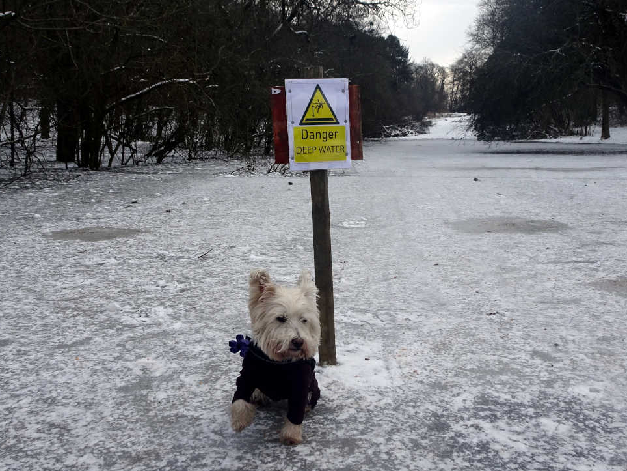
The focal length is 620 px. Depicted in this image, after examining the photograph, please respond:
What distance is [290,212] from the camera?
33.9 feet

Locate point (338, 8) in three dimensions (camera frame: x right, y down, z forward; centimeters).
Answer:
(112, -1014, 2785)

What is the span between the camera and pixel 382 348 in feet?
13.5

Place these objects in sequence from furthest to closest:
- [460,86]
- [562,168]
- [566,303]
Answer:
[460,86], [562,168], [566,303]

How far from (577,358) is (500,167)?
57.0ft

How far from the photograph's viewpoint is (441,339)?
428cm

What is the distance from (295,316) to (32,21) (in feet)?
38.0

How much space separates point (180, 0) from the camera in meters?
17.1

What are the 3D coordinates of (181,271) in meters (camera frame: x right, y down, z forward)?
(-1.31, 0.36, 6.25)

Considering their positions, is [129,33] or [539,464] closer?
[539,464]

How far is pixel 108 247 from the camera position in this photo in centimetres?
745

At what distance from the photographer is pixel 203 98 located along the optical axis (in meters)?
18.0

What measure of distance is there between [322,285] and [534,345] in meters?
1.53

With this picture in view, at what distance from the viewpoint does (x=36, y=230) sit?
8.54 metres

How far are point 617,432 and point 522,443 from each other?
19.2 inches

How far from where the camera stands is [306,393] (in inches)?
113

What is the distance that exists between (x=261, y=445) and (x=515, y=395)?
142cm

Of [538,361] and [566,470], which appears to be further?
[538,361]

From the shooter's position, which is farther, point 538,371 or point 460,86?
point 460,86

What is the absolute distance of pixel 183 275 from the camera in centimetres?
607

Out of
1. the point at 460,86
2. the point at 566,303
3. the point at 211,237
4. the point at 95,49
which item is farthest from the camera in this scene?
the point at 460,86

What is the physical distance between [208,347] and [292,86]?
183 cm

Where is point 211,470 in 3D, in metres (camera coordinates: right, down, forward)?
(-0.44, 1.03, 2.74)
